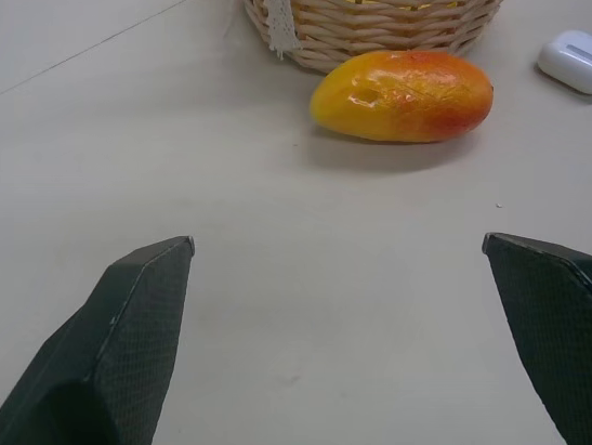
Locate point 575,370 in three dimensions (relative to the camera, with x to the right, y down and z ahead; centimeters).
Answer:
(4.6, 2.5, 7.1)

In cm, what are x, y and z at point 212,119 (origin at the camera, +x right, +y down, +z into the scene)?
(-5.7, -7.0, 28.9)

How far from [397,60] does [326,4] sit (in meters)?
0.062

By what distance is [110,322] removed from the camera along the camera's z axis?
0.203 ft

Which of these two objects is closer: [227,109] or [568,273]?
[568,273]

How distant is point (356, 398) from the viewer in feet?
0.620

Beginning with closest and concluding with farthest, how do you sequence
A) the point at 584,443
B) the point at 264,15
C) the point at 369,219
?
1. the point at 584,443
2. the point at 369,219
3. the point at 264,15

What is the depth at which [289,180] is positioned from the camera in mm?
259

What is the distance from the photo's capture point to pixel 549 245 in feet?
0.285

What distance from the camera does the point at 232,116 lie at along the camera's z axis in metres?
0.290

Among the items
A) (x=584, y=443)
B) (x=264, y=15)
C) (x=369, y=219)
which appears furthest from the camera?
(x=264, y=15)

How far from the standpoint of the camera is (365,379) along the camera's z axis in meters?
0.193

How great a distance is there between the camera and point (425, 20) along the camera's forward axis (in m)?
0.263

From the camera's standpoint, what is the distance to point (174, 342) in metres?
0.086

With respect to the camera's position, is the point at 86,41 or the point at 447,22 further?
the point at 86,41

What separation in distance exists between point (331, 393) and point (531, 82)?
26.4cm

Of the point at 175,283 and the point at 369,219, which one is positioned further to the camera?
the point at 369,219

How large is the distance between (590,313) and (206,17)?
36.6 centimetres

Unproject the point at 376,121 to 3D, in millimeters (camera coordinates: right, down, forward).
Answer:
(46, -58, 246)

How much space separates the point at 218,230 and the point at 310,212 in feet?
0.174

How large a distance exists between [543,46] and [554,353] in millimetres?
316

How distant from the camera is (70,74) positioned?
0.323 meters

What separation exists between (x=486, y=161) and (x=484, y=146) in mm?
13
